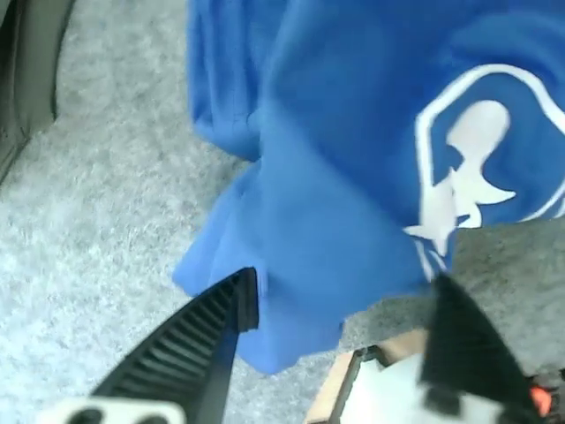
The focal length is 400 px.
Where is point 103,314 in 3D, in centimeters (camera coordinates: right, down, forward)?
(-9.8, 6.0, 23.1)

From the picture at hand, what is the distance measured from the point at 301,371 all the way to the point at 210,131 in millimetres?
149

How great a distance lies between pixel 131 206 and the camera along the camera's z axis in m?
0.204

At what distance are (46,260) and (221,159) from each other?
11.1cm

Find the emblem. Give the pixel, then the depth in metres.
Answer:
(467, 186), 0.185 metres

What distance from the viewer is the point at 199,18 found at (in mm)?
163

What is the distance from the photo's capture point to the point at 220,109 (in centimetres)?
17.9

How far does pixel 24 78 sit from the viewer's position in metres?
0.176

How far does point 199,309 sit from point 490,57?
0.500 ft

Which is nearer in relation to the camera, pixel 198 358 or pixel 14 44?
pixel 198 358

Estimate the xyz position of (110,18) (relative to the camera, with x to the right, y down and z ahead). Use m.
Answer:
(-0.070, -0.081, 0.171)

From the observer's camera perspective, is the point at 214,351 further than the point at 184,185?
No

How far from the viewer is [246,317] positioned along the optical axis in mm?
126

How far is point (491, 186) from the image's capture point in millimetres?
184

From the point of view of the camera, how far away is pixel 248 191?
0.622 feet

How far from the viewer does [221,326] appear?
104 mm

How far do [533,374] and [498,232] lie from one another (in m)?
0.094

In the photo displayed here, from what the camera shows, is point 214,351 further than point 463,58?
No
